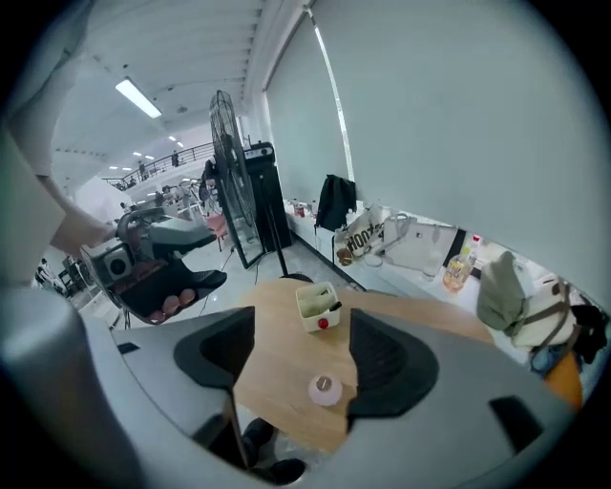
### Guess how far the point at (302, 113) is from the lens. [cm]
Approximately 134.9 cm.

### Guess how far the point at (361, 296) is from the lens. [cm]
Approximately 52.2 cm.

### Guess how far the point at (416, 286) is from the lens. [cm]
Approximately 57.9 cm.

### Guess how far the point at (362, 110) is from the lens. [cm]
Approximately 74.5 cm.

